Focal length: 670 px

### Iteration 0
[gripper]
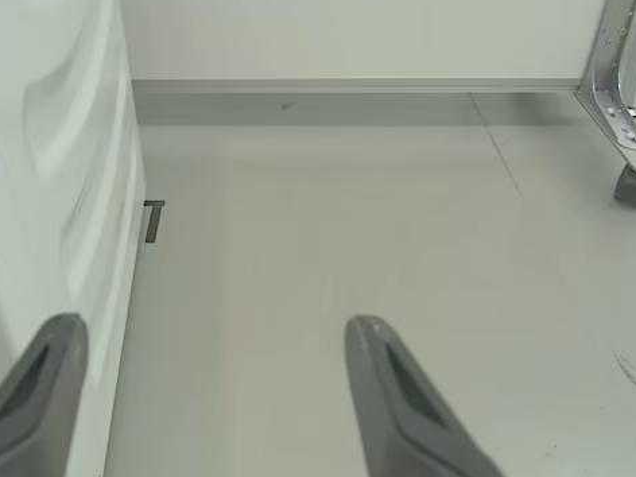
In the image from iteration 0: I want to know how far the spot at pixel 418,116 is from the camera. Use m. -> 0.939 m
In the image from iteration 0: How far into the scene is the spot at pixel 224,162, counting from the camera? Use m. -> 0.829 m

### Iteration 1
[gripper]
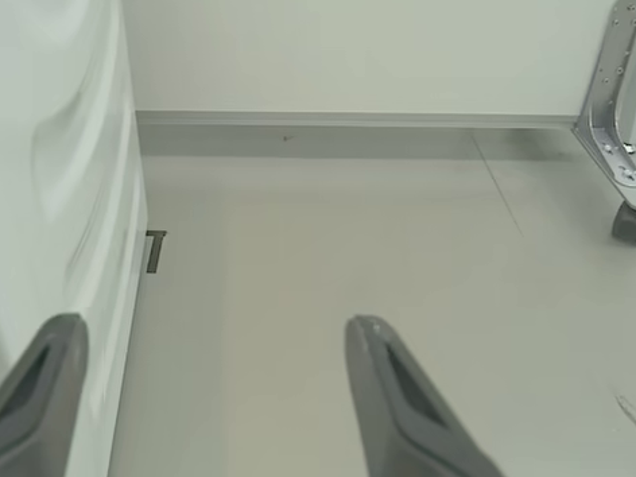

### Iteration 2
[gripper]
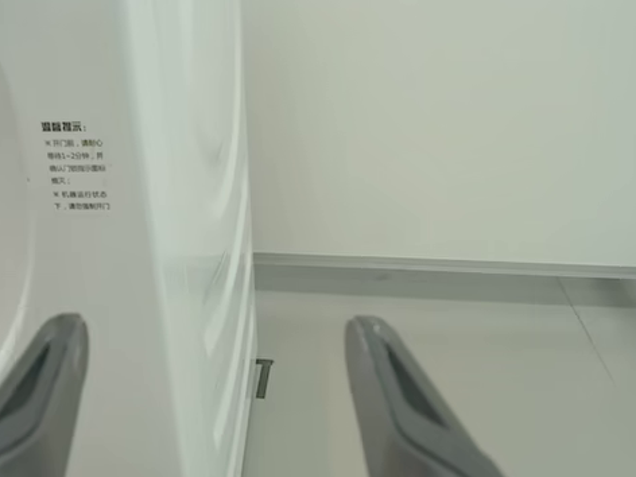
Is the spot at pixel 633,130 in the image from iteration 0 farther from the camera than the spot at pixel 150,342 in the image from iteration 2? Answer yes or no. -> yes
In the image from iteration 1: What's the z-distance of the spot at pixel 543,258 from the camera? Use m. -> 0.783 m
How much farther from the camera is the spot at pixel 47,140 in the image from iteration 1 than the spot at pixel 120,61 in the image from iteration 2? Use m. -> 0.082 m
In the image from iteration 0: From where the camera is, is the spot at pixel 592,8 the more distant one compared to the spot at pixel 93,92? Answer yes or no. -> yes
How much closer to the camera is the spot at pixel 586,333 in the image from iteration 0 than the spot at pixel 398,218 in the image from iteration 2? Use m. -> 0.271 m
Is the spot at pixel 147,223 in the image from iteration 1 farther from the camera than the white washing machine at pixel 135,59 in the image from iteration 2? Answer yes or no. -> yes
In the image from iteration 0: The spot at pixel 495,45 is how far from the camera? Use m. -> 0.835 m
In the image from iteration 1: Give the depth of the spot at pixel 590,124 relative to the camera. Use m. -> 0.879 m
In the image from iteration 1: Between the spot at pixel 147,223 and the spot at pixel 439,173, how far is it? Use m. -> 0.391 m
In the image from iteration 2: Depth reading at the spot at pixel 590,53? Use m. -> 0.812 m
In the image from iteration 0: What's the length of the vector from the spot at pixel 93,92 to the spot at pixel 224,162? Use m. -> 0.364 m
